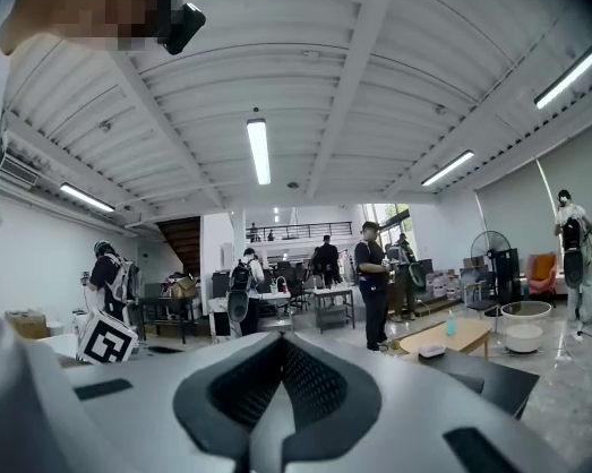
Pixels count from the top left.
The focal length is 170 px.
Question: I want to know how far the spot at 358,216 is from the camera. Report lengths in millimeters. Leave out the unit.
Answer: 5411

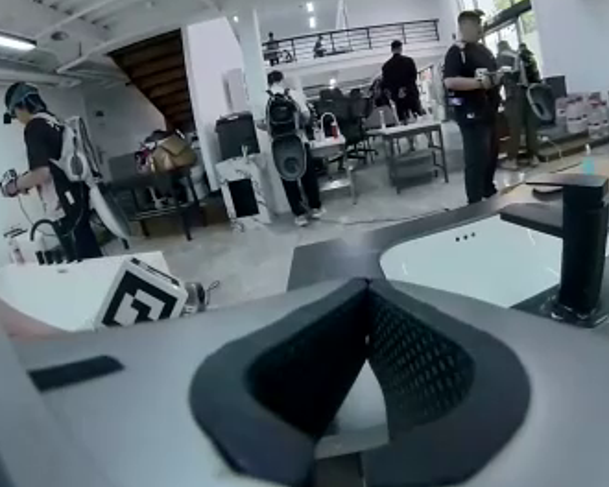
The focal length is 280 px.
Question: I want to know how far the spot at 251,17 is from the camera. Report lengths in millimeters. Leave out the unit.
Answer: 2680

